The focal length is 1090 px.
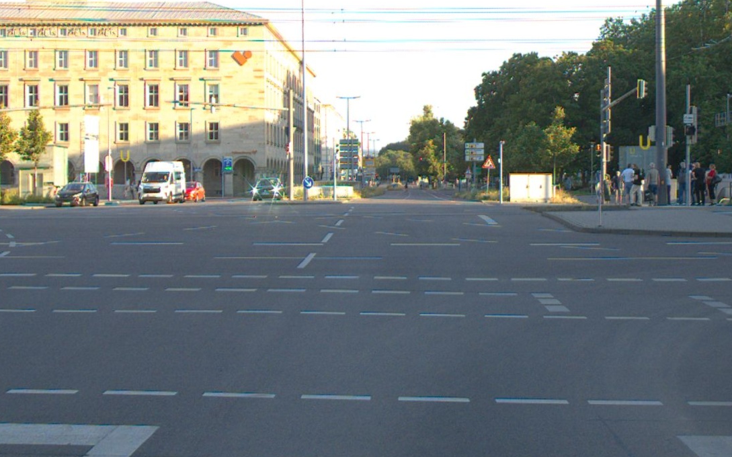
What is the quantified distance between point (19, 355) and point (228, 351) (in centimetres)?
174

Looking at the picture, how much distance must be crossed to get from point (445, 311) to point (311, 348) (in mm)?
3066

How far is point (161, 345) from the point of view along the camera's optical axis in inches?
398

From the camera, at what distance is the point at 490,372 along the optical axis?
28.9 ft

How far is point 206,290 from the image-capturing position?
1457 centimetres

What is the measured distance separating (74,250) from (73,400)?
14.7 m

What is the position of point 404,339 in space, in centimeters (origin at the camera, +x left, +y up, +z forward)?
(-38, -101, 1044)

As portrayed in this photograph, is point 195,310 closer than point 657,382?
No

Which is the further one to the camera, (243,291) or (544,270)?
(544,270)

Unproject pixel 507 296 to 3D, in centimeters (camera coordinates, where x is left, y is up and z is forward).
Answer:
(-183, -84, 1403)

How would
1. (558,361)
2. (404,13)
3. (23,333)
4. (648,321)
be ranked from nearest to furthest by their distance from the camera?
(558,361) < (23,333) < (648,321) < (404,13)

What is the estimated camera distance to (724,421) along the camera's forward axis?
7.09 metres

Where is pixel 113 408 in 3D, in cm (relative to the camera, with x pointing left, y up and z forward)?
(168, -114, 737)

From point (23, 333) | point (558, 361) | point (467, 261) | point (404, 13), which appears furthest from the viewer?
point (404, 13)

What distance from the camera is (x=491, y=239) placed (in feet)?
78.3

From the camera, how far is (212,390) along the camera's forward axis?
7976 millimetres

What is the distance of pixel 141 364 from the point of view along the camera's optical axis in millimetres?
9006

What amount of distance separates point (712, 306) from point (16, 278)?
386 inches

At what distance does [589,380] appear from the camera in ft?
28.0

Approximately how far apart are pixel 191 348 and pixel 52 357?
3.85 feet

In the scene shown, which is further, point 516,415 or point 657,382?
point 657,382

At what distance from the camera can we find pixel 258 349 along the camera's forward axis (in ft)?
32.1

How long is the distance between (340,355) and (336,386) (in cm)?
121
